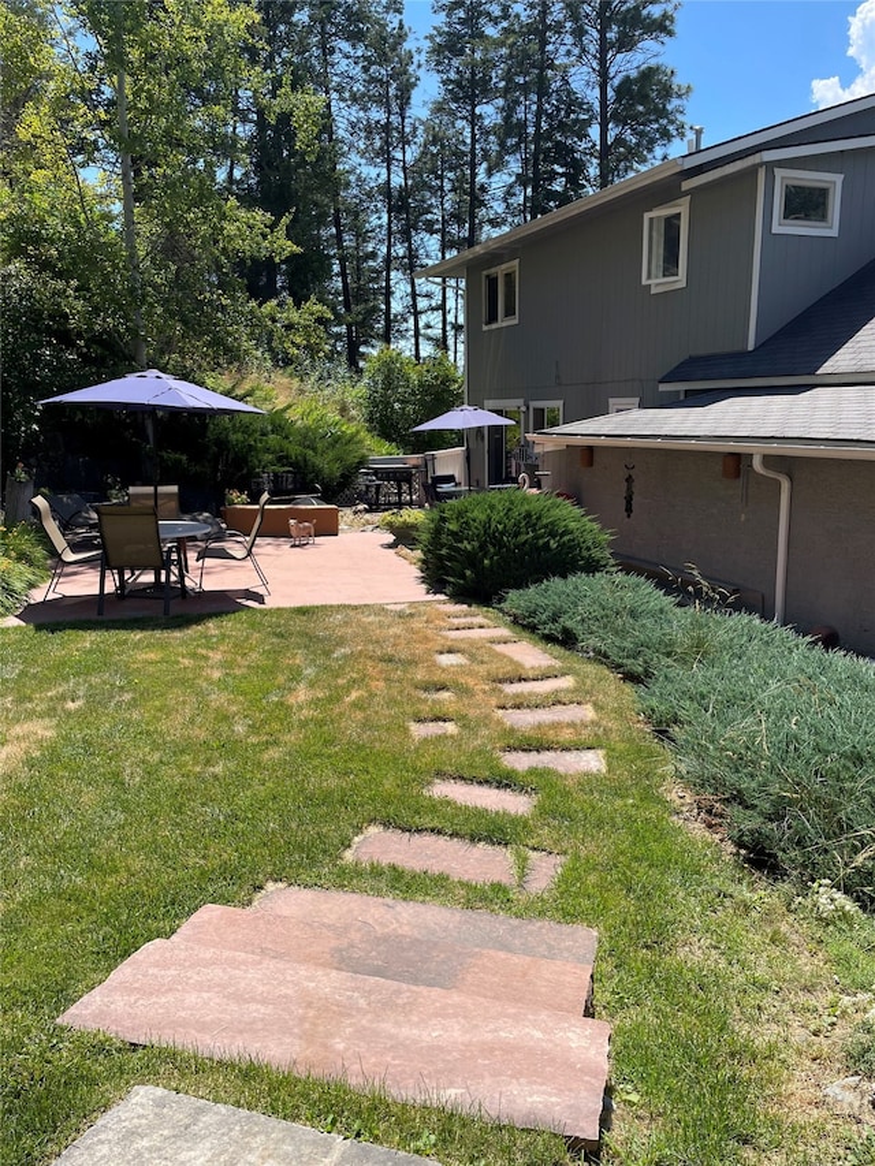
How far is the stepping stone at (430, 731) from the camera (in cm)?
477.9
